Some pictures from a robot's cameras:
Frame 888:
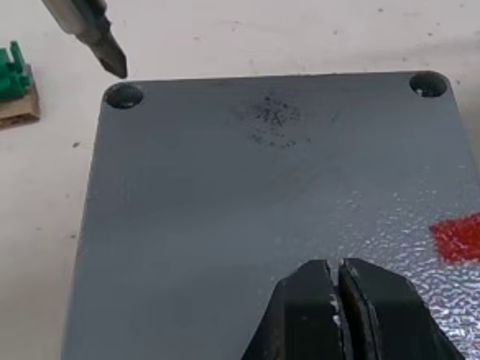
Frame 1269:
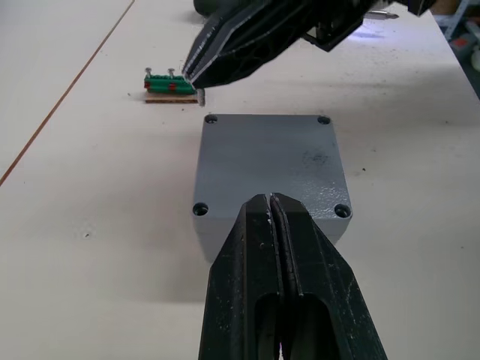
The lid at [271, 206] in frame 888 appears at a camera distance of 12 centimeters.
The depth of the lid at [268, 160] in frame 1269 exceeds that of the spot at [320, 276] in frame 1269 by 9 centimeters.
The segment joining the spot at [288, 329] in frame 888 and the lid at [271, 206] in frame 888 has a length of 4 centimeters.
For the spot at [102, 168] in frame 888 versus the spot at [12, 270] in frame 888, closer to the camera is the spot at [102, 168] in frame 888.
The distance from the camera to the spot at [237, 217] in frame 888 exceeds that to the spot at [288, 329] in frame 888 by 4 centimeters.
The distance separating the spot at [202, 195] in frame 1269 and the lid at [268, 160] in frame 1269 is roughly 4 centimeters.
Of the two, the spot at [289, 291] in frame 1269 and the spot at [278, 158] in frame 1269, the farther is the spot at [278, 158] in frame 1269.
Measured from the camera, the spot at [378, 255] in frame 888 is 11 centimeters away.
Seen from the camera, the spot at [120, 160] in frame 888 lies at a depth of 13 centimeters.
